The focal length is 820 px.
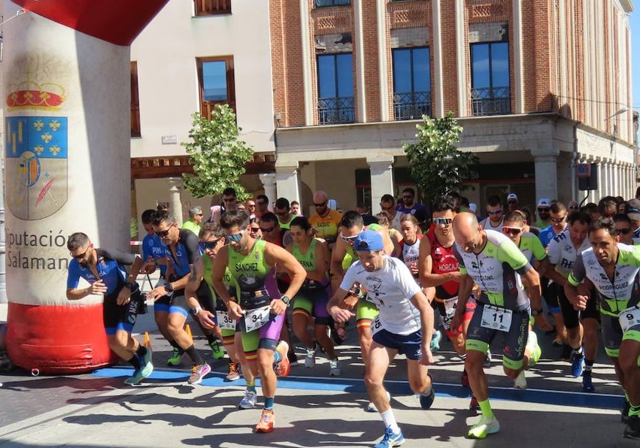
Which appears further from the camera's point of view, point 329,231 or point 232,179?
point 232,179

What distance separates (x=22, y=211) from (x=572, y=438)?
655 centimetres

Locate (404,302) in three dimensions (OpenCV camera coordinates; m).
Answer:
(0.68, 0.63, 6.58)

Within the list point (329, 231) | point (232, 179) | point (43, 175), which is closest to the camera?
point (43, 175)

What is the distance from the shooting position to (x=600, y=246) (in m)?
6.26

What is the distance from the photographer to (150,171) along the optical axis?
2825 centimetres

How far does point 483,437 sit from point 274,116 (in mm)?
21846

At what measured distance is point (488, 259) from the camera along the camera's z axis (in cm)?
663

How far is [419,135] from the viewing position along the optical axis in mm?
23427

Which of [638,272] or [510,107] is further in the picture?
[510,107]

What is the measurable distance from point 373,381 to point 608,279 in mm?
2037

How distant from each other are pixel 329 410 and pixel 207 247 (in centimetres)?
218

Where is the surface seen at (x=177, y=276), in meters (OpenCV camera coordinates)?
(-1.62, 0.60, 9.51)

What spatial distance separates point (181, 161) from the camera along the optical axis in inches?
1093

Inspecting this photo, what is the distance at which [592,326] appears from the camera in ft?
25.8

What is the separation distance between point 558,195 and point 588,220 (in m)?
21.8

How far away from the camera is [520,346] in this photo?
22.3 feet

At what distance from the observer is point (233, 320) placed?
24.9 ft

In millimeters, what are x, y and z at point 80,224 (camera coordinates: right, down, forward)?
(-2718, 5, 9525)

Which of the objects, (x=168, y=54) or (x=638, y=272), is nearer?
(x=638, y=272)

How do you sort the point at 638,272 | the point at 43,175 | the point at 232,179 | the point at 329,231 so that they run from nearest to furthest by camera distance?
the point at 638,272
the point at 43,175
the point at 329,231
the point at 232,179

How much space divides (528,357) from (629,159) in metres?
54.0

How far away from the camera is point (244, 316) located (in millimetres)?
7186
